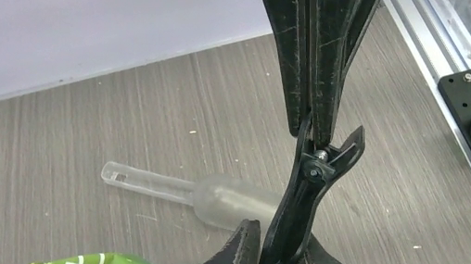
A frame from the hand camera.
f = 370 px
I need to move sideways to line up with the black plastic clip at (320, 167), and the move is 1.6 cm right.
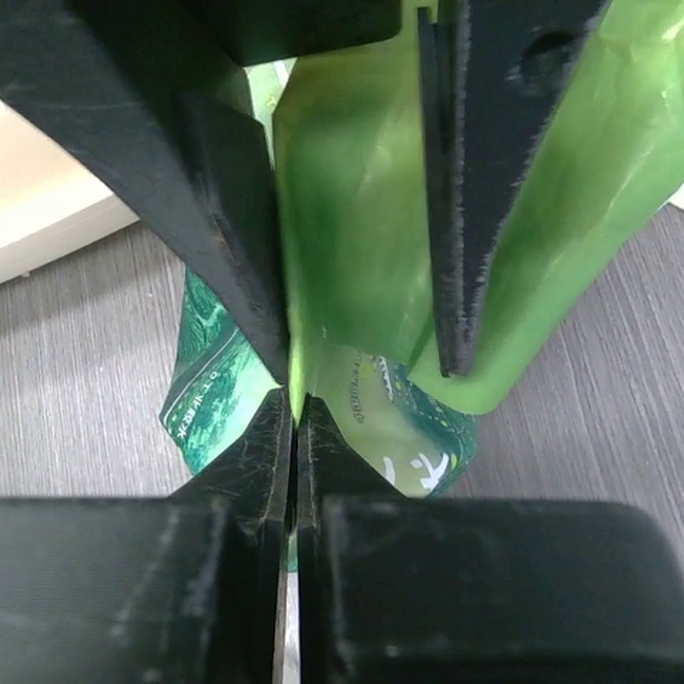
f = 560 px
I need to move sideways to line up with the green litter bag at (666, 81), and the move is 6.9 cm right.
